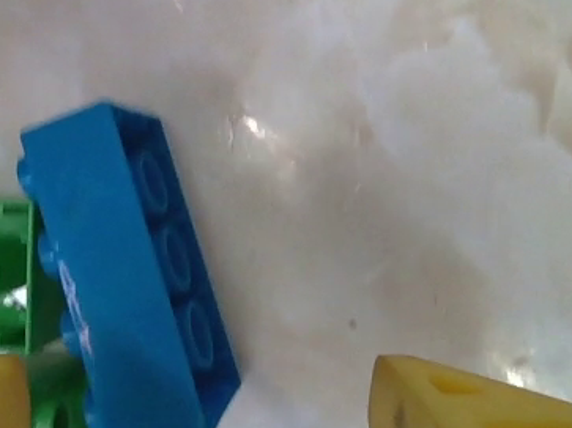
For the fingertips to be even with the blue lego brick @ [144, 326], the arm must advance 1.9 centimetres.
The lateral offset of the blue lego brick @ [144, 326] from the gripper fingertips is 1.0 centimetres to the left.
